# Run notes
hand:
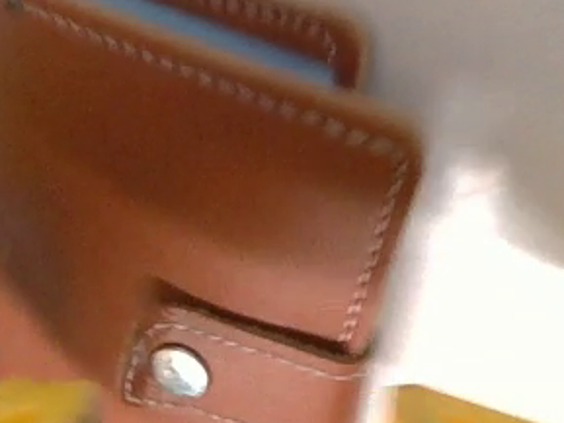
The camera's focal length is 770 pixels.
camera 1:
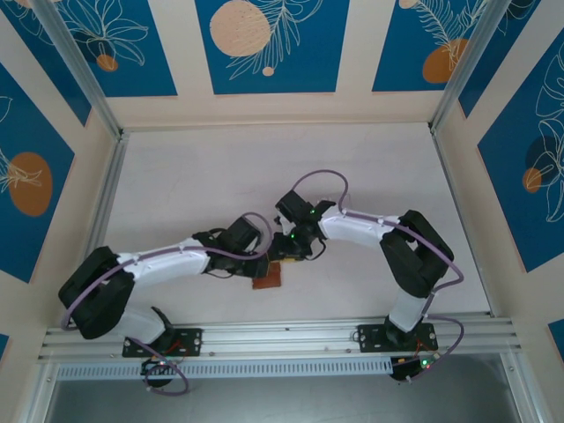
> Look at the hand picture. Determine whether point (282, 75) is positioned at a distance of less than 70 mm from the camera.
No
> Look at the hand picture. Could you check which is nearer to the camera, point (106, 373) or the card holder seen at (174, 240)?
It looks like the card holder seen at (174, 240) is nearer.
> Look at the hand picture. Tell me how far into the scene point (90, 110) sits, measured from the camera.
Looks like 109 mm.
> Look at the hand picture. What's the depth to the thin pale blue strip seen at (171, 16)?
About 111 mm from the camera.
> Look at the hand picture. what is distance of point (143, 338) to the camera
I'd estimate 125 mm.
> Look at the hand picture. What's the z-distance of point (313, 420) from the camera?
Looks like 119 mm.
